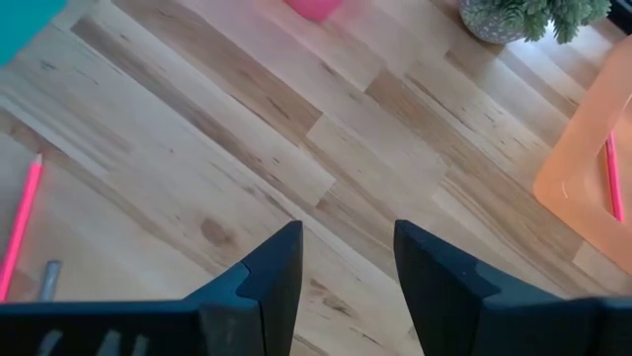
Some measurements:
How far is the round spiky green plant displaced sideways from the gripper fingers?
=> 17.4 centimeters to the right
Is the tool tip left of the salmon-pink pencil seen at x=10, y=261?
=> no
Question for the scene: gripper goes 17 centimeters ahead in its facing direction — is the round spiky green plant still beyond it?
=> yes
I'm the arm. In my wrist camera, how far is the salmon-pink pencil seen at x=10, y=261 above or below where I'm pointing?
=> 9.9 centimeters down
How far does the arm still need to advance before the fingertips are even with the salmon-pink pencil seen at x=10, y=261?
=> about 12.3 centimeters
